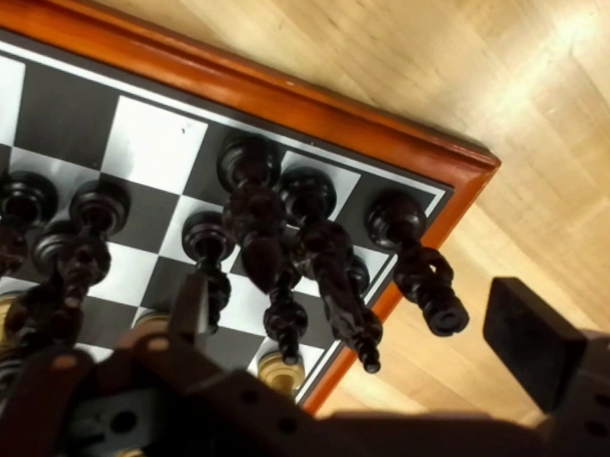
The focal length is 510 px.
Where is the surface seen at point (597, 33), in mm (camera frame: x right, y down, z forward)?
(135, -91, 255)

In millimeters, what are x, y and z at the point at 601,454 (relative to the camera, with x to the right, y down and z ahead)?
(44, 34, 80)

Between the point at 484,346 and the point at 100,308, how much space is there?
0.262 m

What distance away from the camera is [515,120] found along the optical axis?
0.900 ft

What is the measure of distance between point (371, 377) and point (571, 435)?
11.84 inches

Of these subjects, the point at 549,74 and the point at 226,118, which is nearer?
the point at 226,118

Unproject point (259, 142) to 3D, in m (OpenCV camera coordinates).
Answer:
(-0.021, -0.039, 0.233)

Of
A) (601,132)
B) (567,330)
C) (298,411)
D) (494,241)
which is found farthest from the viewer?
(494,241)

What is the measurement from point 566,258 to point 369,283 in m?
0.134

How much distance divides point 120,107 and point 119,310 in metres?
0.121

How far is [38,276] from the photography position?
10.23 inches

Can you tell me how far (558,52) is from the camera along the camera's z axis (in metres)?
0.257

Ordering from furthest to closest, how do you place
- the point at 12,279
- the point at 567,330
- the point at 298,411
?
the point at 12,279, the point at 567,330, the point at 298,411

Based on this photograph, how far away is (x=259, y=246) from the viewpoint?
0.180m

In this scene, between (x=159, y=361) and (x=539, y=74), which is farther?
(x=539, y=74)

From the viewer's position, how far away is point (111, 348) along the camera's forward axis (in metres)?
0.296

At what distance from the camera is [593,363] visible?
0.113 meters

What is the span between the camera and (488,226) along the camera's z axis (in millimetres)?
312

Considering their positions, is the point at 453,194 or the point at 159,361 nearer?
the point at 159,361

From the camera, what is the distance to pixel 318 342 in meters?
0.318

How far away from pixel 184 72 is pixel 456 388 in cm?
30.9

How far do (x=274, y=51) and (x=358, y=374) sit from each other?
0.238 metres

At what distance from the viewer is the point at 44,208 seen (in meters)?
0.226
